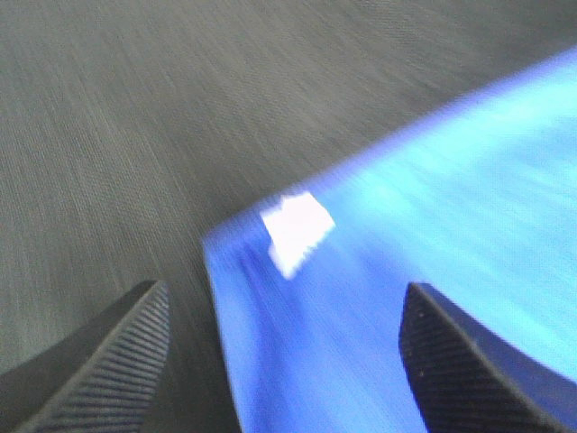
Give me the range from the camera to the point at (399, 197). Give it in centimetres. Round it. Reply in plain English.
The depth of the point at (399, 197) is 20 centimetres.
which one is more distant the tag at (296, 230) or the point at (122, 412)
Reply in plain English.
Of the pair the tag at (296, 230) and the point at (122, 412), the one farther out is the tag at (296, 230).
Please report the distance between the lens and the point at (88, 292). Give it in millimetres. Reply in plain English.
The point at (88, 292) sits 196 millimetres from the camera.
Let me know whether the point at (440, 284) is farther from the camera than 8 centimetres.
yes
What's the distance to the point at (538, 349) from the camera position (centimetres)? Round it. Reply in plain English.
The distance from the camera to the point at (538, 349) is 17 centimetres.
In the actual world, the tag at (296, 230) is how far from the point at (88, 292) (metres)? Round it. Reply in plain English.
Measured in 3D, the distance from the tag at (296, 230) to the point at (88, 292) is 0.09 metres.
